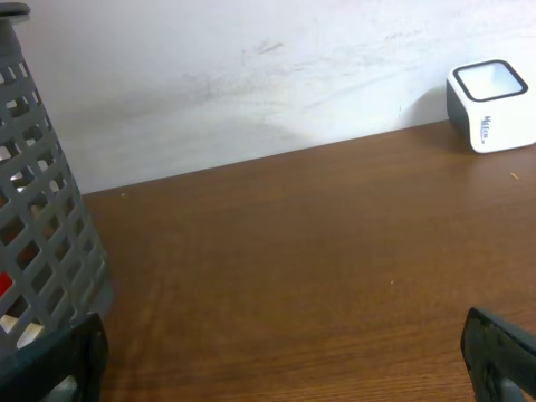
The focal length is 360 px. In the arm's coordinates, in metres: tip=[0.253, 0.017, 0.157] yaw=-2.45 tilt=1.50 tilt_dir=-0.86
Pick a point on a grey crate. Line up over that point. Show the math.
Grey crate: pixel (7, 207)
Where the gripper would land: below the image
Error right in the image: about -0.205 m
Error up in the image: about 0.152 m
Image right, in the arm's axes = (cos(yaw), sin(yaw)) = (cos(-2.45), sin(-2.45)) = (-0.770, -0.638)
Image up, in the arm's axes = (-sin(yaw), cos(yaw)) = (0.638, -0.770)
Move = error right * image right + error up * image up = -0.205 * (-0.770, -0.638) + 0.152 * (0.638, -0.770) = (0.255, 0.014) m
New position = tip + move = (0.253, 0.017) + (0.255, 0.014) = (0.508, 0.031) m
Length of the move = sqrt(0.255^2 + 0.014^2) = 0.255 m
Lined up before moving (within 0.02 m)? 0.255 >= 0.02, so no
